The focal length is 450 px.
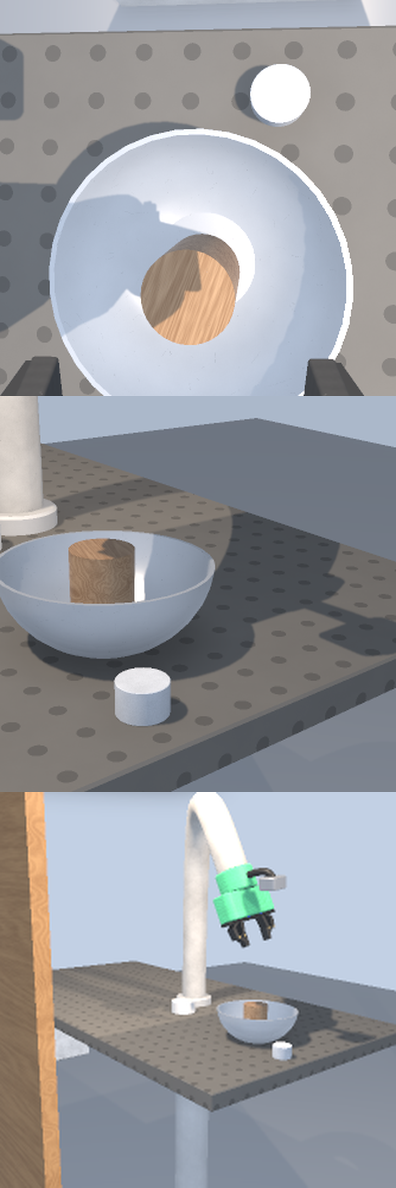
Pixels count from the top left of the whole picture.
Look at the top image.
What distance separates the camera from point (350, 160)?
11.38 inches

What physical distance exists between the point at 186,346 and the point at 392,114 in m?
0.198

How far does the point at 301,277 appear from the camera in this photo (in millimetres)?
276

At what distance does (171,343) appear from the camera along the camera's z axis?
0.295m

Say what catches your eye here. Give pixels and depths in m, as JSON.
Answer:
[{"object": "cylinder", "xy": [191, 289], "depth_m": 0.234}, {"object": "bowl", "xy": [273, 289], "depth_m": 0.291}]

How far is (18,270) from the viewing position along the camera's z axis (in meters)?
0.322

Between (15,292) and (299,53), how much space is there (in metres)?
0.258

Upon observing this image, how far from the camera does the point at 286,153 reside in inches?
11.58

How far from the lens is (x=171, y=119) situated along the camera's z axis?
303mm

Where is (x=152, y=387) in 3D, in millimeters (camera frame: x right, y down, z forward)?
(-27, 112, 271)

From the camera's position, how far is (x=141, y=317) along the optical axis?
0.975 ft

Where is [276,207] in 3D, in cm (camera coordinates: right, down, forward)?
(4.8, 0.5, 27.7)

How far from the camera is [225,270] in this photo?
9.10 inches
